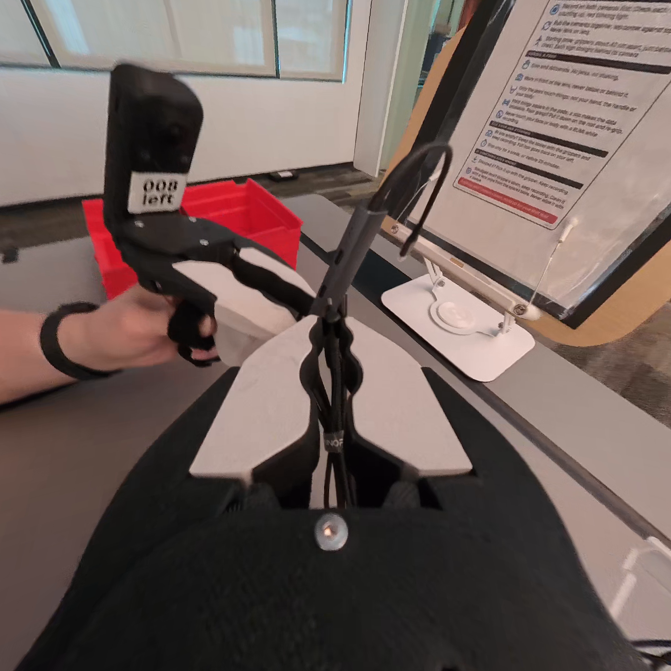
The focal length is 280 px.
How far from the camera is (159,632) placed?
4.0cm

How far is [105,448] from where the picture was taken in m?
0.30

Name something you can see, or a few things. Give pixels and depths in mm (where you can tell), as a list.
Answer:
- bundled black cable (336, 381)
- red bin (250, 217): 601 mm
- hub (350, 250): 131 mm
- framed instruction sheet (544, 120): 273 mm

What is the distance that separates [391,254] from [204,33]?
8.909ft

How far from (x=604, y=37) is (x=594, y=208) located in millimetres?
136

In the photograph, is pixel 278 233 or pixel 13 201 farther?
pixel 13 201

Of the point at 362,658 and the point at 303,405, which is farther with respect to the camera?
the point at 303,405

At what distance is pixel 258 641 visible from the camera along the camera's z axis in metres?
0.04

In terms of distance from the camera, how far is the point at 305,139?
2.87 metres

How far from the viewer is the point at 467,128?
0.32 meters

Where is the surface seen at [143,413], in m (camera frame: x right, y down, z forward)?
(-0.223, 0.090, 0.327)

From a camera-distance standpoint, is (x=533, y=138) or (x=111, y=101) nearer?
(x=111, y=101)

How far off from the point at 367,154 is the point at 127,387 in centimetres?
356.3

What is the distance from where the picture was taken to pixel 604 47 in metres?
0.24

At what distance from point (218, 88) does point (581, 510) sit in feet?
10.28

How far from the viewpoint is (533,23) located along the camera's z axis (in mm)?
267

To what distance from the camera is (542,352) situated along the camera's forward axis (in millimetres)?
447

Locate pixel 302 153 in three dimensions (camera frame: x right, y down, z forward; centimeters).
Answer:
(-34.8, -190.2, 293.8)
